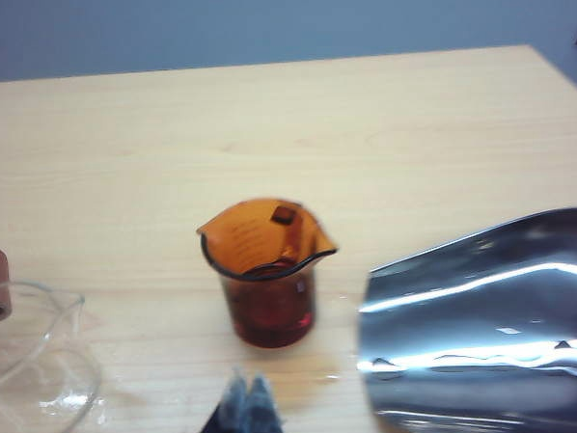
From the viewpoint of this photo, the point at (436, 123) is 406 mm away.
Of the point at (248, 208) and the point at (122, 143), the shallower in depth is the point at (248, 208).
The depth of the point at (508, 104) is 425 mm.
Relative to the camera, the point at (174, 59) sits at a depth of 1293 mm.
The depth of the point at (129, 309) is 262 mm.
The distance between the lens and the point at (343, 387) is 215 mm.
